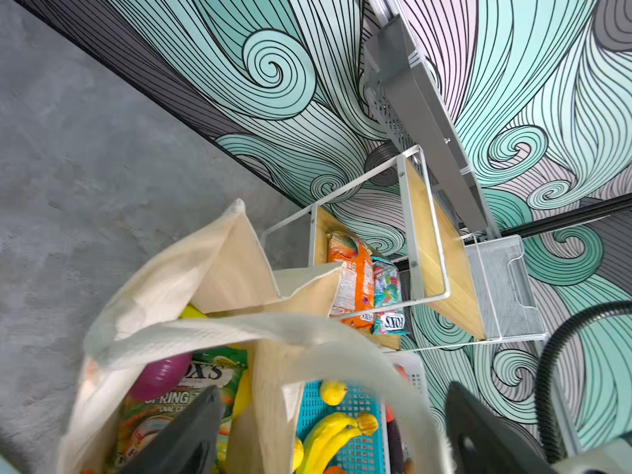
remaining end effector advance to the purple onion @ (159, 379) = 12.5cm
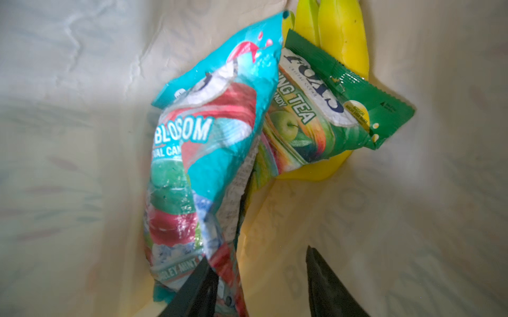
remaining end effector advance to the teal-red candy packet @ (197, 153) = 0.8cm
